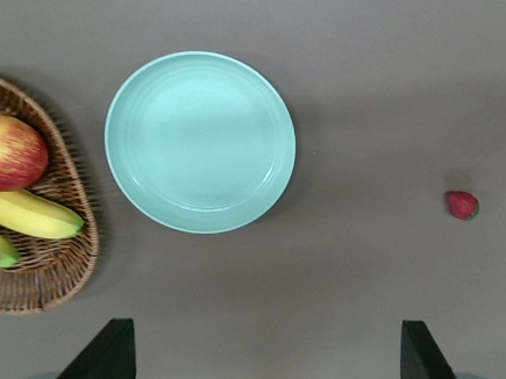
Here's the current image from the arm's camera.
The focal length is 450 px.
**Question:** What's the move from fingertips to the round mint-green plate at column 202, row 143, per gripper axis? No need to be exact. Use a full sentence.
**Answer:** Head 9 cm to the left, 5 cm up and 33 cm forward.

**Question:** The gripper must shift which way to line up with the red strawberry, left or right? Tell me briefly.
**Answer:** Hmm, right.

